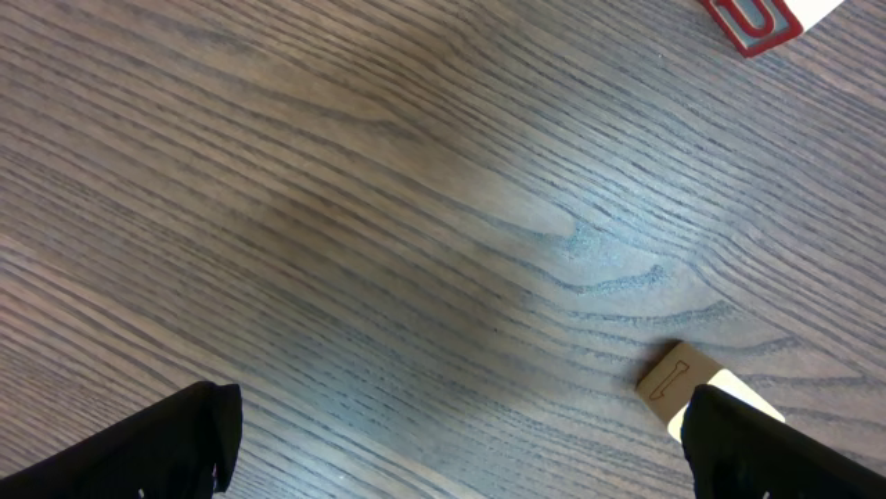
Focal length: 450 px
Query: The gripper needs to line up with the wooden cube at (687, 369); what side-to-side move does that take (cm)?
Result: right 9 centimeters
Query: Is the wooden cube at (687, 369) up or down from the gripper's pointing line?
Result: down
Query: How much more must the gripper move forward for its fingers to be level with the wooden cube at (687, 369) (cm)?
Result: 6 centimeters
